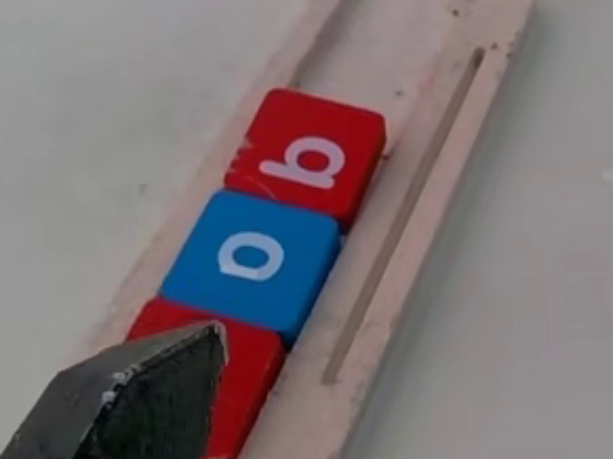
which nearer the surface at 285,190 vs the tray at 403,13:
The surface at 285,190
the surface at 529,377 distance from viewpoint:
180 millimeters
distance from the tray at 403,13 to the surface at 449,274:
91 millimeters
the surface at 441,137 camera range:
219 millimeters
camera-to-surface at 394,167 distance:
214 millimeters
the surface at 30,209 camera range:
220 millimeters
measured depth of the surface at 449,274:
199 millimeters
